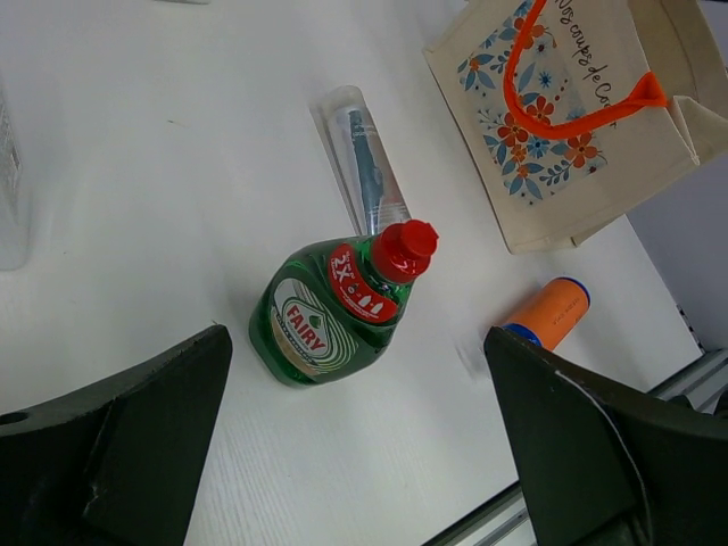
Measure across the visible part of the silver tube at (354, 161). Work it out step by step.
True size ≈ 5.7 cm
Endpoints: (334, 169), (384, 150)
Apparent size = √((384 - 334)² + (169 - 150)²) = 53 px
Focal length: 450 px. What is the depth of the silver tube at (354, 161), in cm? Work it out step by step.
Depth = focal length · true size / apparent size = 450 · 5.7 / 53 = 48.4 cm
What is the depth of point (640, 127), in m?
0.42
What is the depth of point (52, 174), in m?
0.34
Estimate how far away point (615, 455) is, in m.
0.07
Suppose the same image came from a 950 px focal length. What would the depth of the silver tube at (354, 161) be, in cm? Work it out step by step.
Depth = focal length · true size / apparent size = 950 · 5.7 / 53 = 102.2 cm
